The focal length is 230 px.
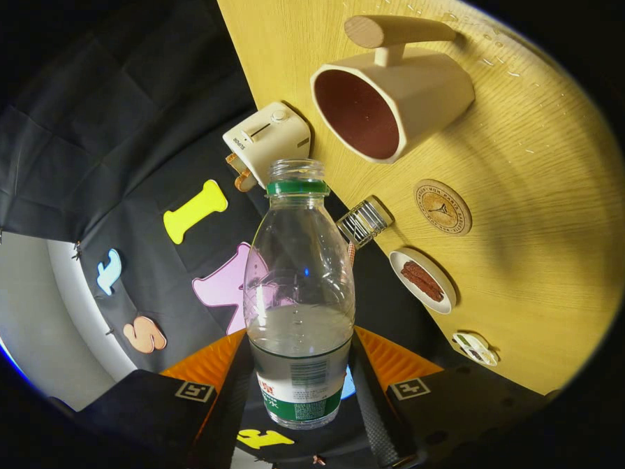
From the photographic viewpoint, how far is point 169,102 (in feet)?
2.112

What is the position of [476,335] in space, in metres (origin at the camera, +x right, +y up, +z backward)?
(0.400, -0.277, -0.393)

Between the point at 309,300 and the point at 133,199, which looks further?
the point at 133,199

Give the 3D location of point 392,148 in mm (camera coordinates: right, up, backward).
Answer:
(51, 62, -129)

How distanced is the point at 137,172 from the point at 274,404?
3.930ft

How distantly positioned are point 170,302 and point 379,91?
977 mm

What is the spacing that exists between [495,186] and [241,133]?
1.404 feet

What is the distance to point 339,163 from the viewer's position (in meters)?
0.467

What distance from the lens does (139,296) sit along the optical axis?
0.780 metres

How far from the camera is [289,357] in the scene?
96 millimetres

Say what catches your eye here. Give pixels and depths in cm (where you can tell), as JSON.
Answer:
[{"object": "small cream toaster", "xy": [266, 141], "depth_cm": 39.6}, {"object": "wooden table", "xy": [550, 185]}, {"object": "clear plastic bottle", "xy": [299, 291]}, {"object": "small wire rack", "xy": [364, 220]}, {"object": "round wooden coaster", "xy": [443, 208], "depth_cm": 27.5}, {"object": "cream cup", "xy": [393, 102], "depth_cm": 8.9}]

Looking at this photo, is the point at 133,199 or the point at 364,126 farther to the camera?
the point at 133,199

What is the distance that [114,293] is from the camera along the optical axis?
80.5 cm

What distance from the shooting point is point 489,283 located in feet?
0.904

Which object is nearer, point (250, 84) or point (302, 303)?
point (302, 303)

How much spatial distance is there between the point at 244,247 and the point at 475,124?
726mm

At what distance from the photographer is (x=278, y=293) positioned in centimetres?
10.0

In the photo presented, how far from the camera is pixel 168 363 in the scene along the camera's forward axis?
0.720 meters
